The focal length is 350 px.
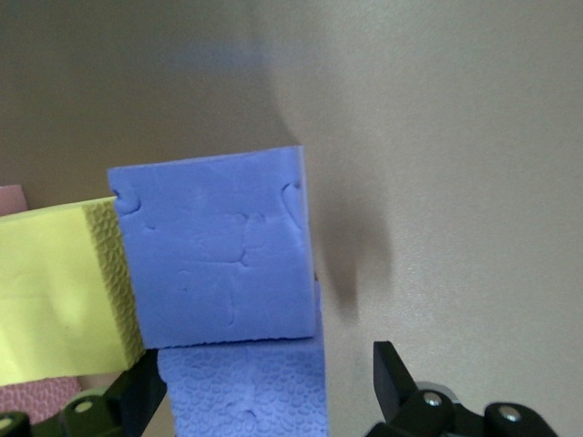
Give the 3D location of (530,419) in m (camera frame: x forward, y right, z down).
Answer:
(0.092, 0.062, 0.053)

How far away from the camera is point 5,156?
0.170 m

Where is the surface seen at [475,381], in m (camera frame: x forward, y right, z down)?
(0.179, 0.093, 0.083)

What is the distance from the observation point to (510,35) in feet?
0.491

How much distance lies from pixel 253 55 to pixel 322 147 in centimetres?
5.1

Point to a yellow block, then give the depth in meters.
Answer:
[60,292], 0.114 meters

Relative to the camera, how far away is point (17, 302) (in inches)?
4.56

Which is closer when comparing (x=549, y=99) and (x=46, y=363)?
(x=46, y=363)

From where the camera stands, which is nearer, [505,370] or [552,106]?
[552,106]

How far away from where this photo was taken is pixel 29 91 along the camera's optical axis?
0.164 m

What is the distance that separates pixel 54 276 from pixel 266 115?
0.341ft

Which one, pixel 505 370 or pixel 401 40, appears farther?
pixel 505 370

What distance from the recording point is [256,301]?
11.1 cm

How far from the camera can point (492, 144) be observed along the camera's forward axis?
158 millimetres

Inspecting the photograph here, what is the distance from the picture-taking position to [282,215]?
10.7 cm

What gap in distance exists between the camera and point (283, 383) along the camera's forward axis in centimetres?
11.6

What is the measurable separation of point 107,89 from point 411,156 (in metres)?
0.143

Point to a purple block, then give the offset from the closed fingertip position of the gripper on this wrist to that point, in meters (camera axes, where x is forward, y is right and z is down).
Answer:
(213, 246), offset (-0.055, -0.014, -0.052)

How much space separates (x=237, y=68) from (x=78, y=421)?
142 millimetres
